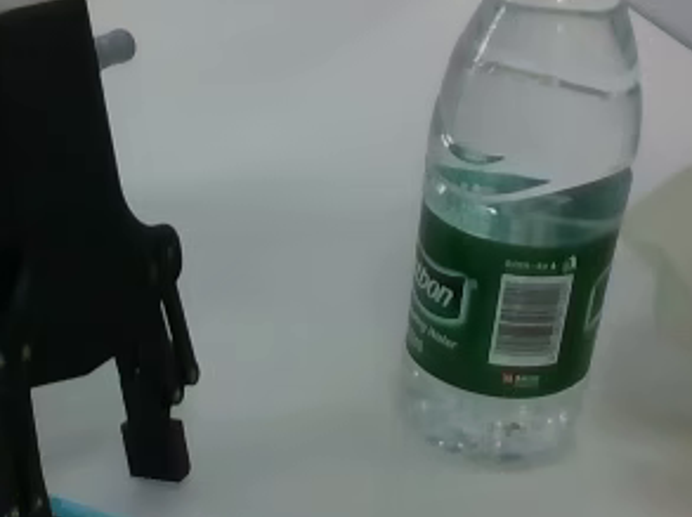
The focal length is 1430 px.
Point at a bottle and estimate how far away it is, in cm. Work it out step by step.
Position in the image: (537, 114)
Edges: (431, 144), (631, 177)
Span in the image = sqrt((631 - 431)^2 + (177 - 144)^2) = 203 px
True span ≈ 5.6 cm
Depth = focal length * true span / span in the image = 1430 * 5.6 / 203 = 39.4 cm
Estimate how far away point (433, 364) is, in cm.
44.0
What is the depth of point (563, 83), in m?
0.385
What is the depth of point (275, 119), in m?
0.675
